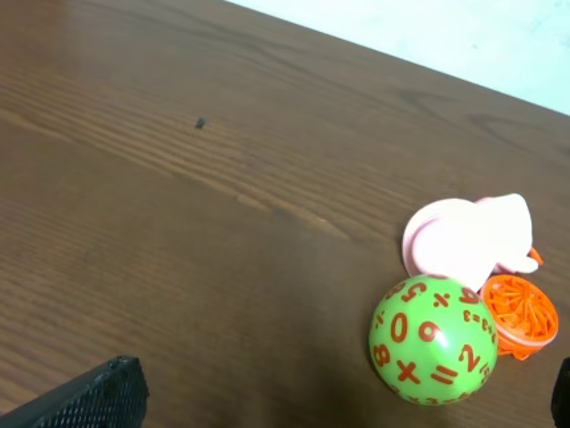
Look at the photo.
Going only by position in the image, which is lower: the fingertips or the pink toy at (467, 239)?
The fingertips are lower in the image.
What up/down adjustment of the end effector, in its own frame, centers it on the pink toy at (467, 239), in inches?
Move 2.0 inches down.
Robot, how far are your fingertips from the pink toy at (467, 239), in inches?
It's 7.5 inches.
